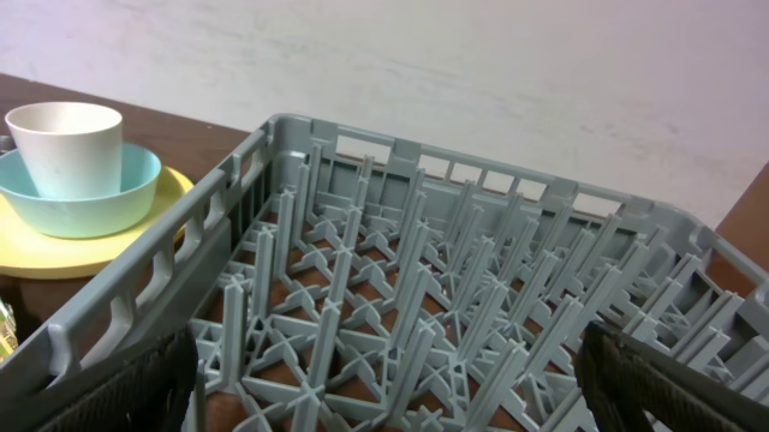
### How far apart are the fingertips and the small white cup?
~34.0cm

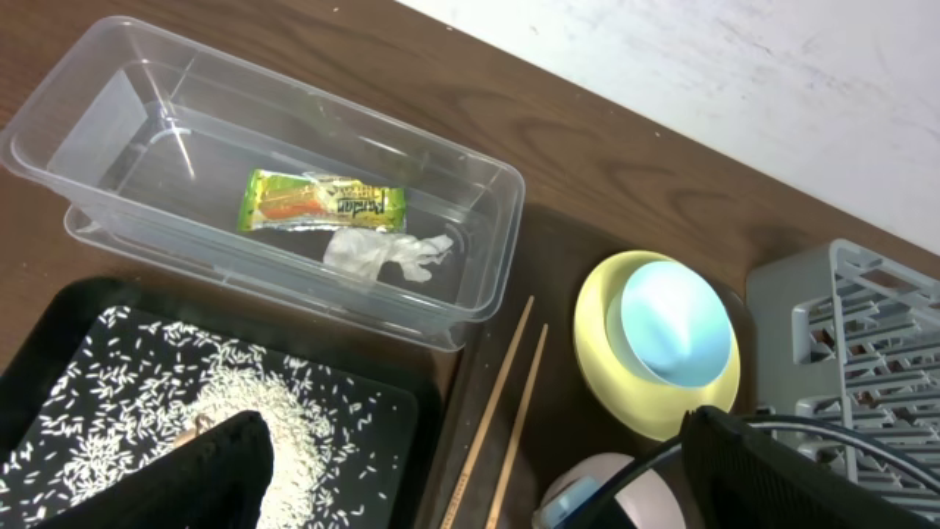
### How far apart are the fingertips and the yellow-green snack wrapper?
~35.3cm

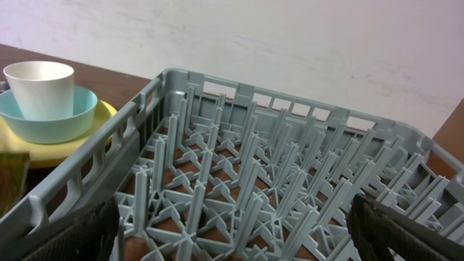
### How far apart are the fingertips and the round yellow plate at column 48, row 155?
~31.9cm

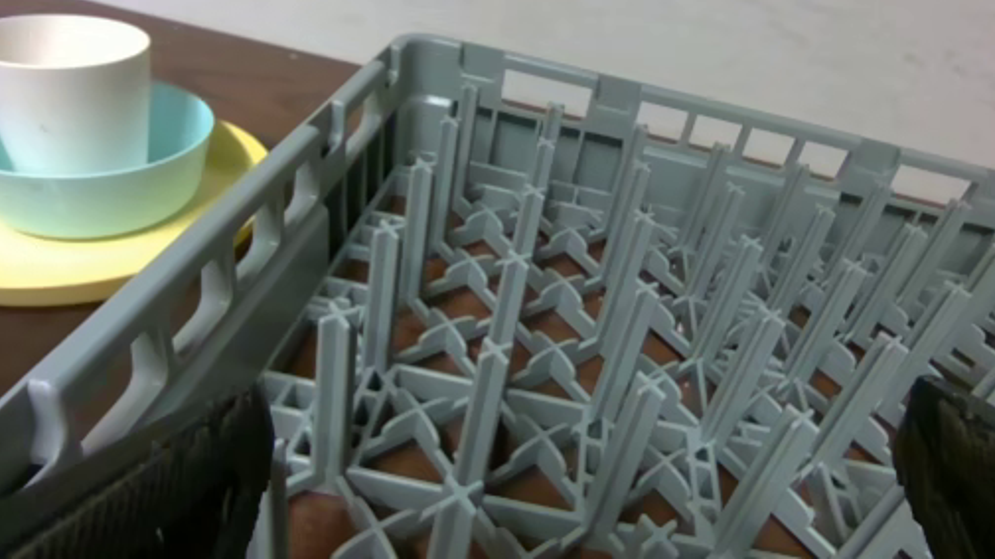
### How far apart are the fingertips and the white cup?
~33.4cm

